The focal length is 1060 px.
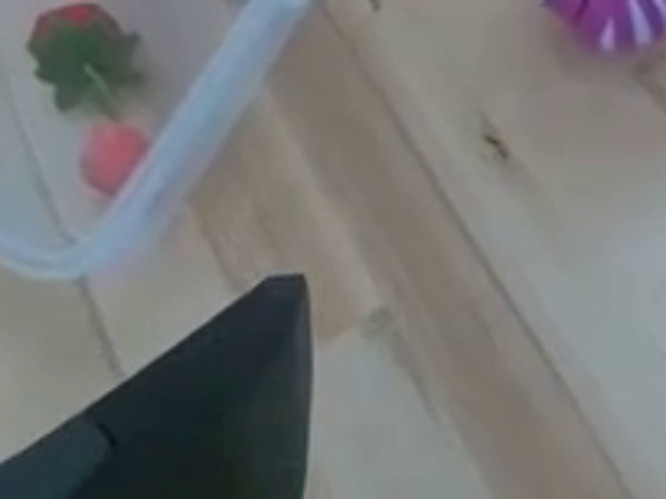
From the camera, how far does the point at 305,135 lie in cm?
37.6

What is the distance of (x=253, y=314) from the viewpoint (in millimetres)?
97

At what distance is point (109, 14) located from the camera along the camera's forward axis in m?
0.389

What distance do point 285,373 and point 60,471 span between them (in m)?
0.027

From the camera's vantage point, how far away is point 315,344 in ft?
1.155

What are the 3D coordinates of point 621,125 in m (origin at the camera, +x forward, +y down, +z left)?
(0.347, -0.041, -0.097)

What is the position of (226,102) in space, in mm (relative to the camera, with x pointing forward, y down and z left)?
(346, -48, 34)

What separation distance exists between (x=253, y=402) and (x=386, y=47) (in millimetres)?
309

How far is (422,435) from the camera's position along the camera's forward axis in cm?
33.4

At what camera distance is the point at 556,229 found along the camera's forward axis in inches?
13.47

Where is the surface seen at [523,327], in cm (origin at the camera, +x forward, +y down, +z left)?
(33.5, 2.4, -6.1)

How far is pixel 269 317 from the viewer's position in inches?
3.75

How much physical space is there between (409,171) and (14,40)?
17.2cm

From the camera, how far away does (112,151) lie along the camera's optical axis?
0.370 metres

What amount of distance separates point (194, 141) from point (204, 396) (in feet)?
0.867

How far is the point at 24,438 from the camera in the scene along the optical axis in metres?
0.369
